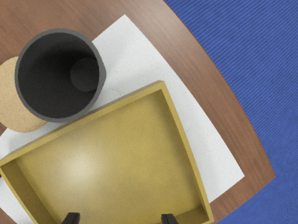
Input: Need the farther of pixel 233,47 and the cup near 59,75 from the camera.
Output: pixel 233,47
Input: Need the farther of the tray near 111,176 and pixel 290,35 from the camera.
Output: pixel 290,35
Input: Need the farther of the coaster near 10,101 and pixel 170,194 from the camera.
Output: pixel 170,194
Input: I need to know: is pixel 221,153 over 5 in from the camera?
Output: yes
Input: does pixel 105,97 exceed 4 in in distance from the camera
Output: yes
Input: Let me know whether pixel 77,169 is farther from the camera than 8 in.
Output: yes
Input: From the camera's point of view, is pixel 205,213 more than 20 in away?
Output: no
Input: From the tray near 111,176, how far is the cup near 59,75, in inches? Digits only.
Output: 5.6
